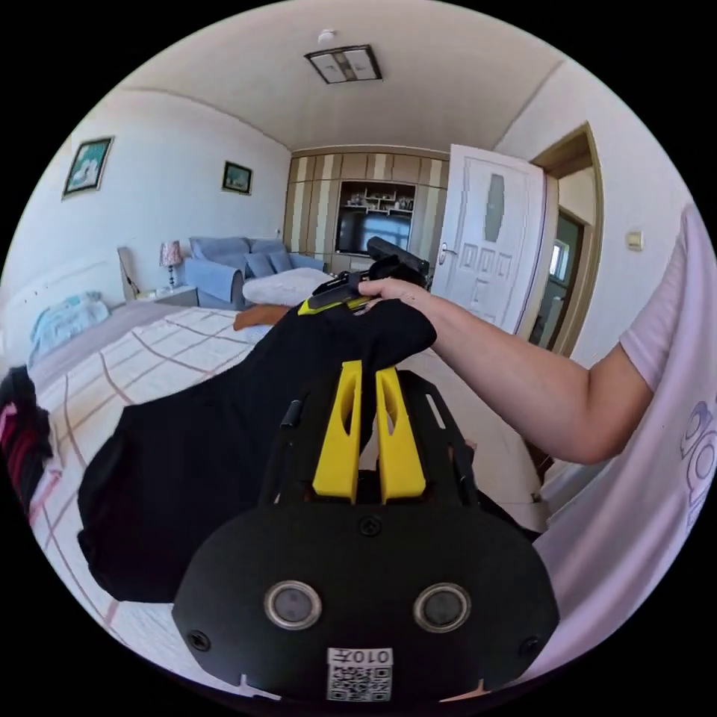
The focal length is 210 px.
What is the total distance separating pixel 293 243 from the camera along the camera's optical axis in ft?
11.388

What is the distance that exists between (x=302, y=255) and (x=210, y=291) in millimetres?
2389

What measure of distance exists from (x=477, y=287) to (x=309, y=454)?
2079 millimetres

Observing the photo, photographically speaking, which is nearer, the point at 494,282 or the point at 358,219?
the point at 494,282

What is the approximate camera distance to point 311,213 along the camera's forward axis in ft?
10.324

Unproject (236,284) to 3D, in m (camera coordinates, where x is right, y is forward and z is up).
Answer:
(-1.143, 1.611, 0.730)

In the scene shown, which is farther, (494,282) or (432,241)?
(432,241)

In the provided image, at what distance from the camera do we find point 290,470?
0.065m

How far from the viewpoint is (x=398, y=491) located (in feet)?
0.197

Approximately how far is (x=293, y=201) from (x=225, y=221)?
1.603 m

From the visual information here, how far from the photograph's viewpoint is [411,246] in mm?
3127

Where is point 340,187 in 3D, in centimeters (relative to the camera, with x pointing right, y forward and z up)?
(-37.3, 282.1, 306.4)

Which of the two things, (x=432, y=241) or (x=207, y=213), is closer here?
(x=207, y=213)

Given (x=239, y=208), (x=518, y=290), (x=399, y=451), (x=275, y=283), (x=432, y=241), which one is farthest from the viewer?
(x=432, y=241)

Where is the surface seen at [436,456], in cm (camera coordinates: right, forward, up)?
(2.7, 7.0, -3.4)

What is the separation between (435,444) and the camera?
0.074m

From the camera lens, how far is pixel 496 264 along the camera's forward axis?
1530 millimetres

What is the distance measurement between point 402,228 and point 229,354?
11.978 feet

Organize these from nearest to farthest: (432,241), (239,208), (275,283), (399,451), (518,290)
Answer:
(399,451) → (275,283) → (518,290) → (239,208) → (432,241)

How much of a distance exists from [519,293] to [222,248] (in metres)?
3.276

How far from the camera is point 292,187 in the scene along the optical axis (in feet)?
9.534

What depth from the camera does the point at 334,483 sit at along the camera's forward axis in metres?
0.062

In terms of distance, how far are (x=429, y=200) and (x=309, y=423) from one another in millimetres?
3894
